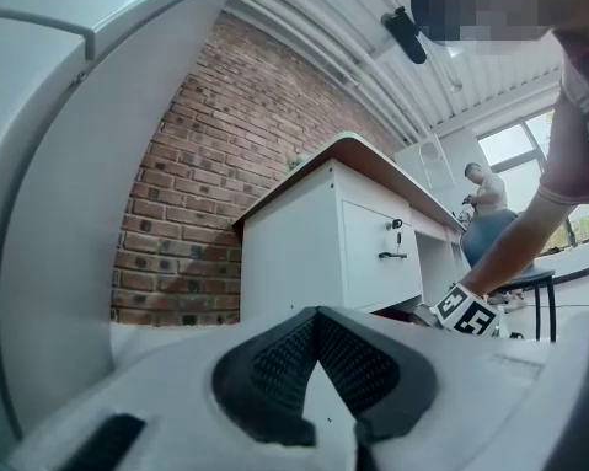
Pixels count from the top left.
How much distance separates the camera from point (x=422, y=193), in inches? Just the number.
17.2

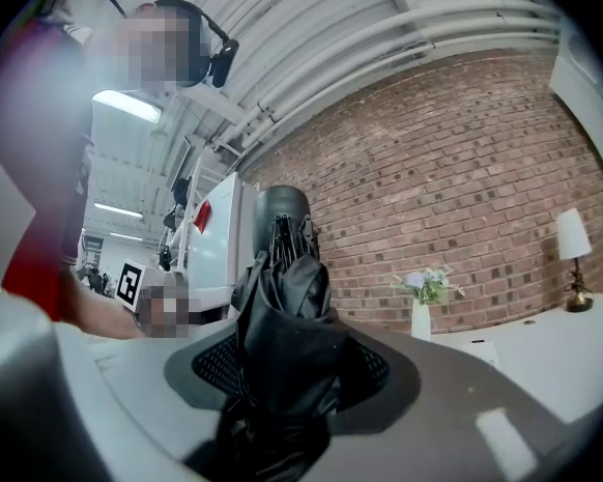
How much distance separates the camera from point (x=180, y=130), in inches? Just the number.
57.9

